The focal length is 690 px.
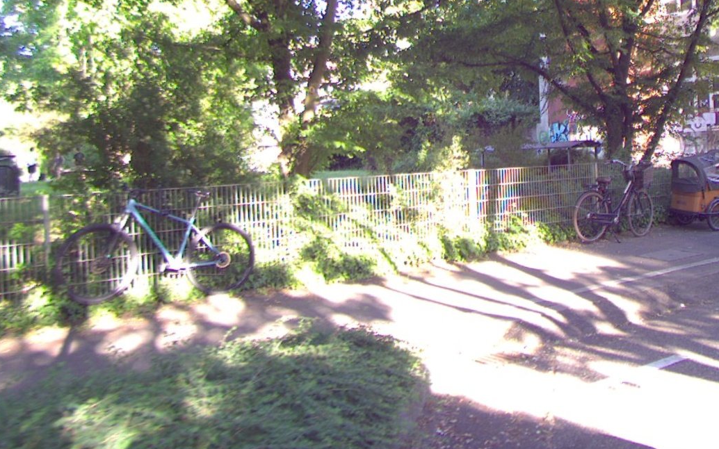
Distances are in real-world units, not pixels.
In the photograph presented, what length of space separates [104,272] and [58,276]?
792 mm

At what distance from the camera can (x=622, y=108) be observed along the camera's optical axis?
14.4 metres

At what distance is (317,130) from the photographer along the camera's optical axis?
9.81 m

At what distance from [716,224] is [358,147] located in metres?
5.86

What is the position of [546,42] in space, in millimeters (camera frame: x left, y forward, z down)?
(-4238, 14996, -3965)

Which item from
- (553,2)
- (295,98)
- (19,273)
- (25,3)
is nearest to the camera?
(19,273)

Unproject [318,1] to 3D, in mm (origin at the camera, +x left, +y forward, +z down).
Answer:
(623, 10404, -3282)

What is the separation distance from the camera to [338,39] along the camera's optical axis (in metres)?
10.7

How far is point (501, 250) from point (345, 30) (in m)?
3.82

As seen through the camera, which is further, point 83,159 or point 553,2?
point 553,2

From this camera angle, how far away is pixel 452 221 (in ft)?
30.8

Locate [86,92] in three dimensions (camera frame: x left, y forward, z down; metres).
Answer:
(2.98, 7.94, -1.42)

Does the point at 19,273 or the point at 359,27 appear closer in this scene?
the point at 19,273

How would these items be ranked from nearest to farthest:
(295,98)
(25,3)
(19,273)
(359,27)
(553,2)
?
(19,273) < (359,27) < (295,98) < (553,2) < (25,3)

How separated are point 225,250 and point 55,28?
869 inches

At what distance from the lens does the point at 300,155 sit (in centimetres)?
1049

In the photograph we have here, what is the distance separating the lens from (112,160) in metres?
8.63

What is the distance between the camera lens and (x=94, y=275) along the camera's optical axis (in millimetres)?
7870

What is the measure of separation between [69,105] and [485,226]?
18.7 feet

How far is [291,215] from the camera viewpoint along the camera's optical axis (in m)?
7.78

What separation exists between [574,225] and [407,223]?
249 cm

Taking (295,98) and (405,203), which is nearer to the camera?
(405,203)

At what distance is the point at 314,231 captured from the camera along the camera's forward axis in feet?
26.4
